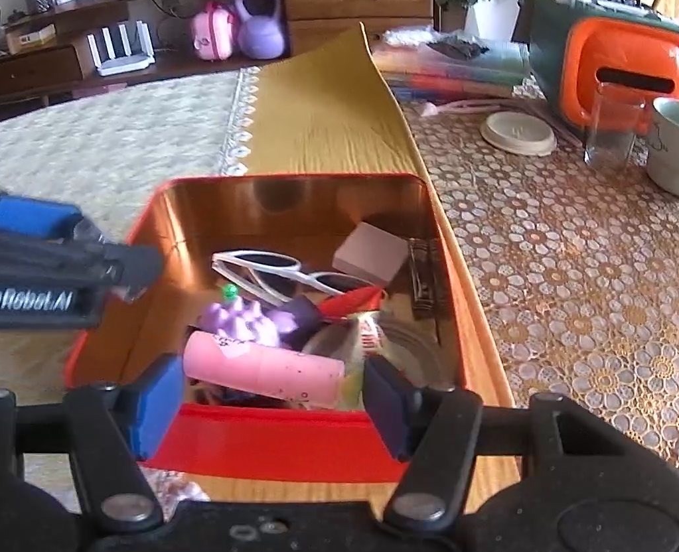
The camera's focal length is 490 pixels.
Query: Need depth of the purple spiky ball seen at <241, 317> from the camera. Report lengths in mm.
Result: 239 mm
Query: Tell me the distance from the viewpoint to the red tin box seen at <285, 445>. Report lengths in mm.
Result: 201 mm
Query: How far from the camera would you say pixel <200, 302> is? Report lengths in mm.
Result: 324 mm
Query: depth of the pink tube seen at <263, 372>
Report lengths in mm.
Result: 138 mm
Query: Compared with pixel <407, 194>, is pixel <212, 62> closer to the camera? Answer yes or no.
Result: No
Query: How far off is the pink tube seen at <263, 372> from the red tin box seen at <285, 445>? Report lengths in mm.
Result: 78 mm
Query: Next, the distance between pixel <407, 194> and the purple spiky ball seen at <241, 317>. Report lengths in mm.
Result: 145 mm
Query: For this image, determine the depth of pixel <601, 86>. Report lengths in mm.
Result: 416 mm
